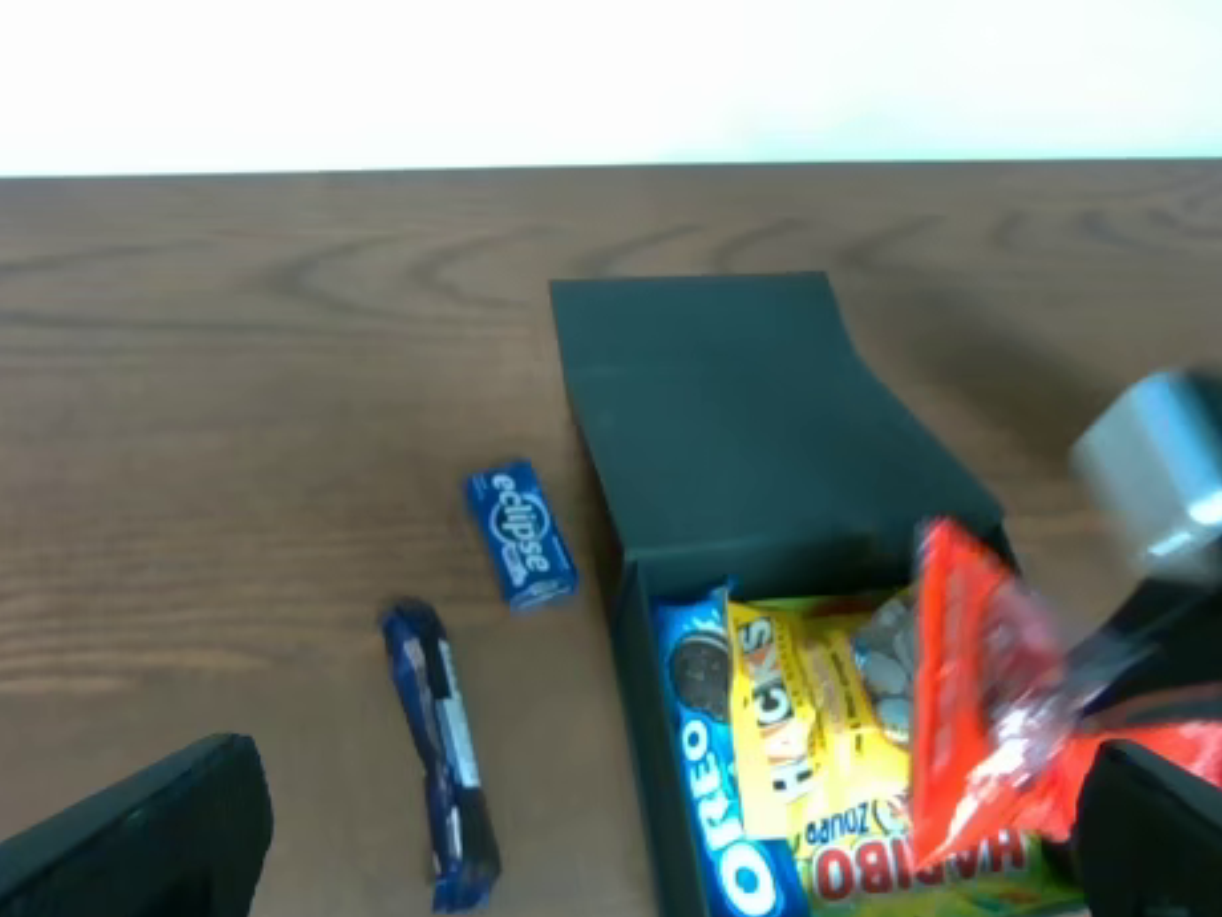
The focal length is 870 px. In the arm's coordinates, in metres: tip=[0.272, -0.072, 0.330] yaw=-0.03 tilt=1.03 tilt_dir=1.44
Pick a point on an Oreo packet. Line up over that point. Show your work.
Oreo packet: pixel (755, 899)
Going straight down, the gripper lands: below the image
Gap right in the image ≈ 0.094 m
Gap up in the image ≈ 0.022 m
Image right, in the arm's axes = (cos(yaw), sin(yaw)) = (cos(-0.03), sin(-0.03)) = (1.000, -0.030)
Image up, in the arm's axes = (-sin(yaw), cos(yaw)) = (0.030, 1.000)
Move = gap right · image right + gap up · image up = 0.094 · (1.000, -0.030) + 0.022 · (0.030, 1.000) = (0.095, 0.019) m
Target = tip + move = (0.272, -0.072) + (0.095, 0.019) = (0.367, -0.053) m
Distance to move = √(0.095² + 0.019²) = 0.097 m
Lined up already (within 0.02 m)? 0.097 ≥ 0.02, so no
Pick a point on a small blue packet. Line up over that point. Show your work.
Small blue packet: pixel (503, 490)
Going straight down, the gripper lands: below the image
Gap right in the image ≈ -0.034 m
Gap up in the image ≈ 0.221 m
Image right, in the arm's axes = (cos(yaw), sin(yaw)) = (cos(-0.03), sin(-0.03)) = (1.000, -0.030)
Image up, in the arm's axes = (-sin(yaw), cos(yaw)) = (0.030, 1.000)
Move = gap right · image right + gap up · image up = -0.034 · (1.000, -0.030) + 0.221 · (0.030, 1.000) = (-0.027, 0.222) m
Target = tip + move = (0.272, -0.072) + (-0.027, 0.222) = (0.245, 0.150) m
Distance to move = √((-0.027)² + 0.222²) = 0.224 m
Lined up already (within 0.02 m)? 0.224 ≥ 0.02, so no
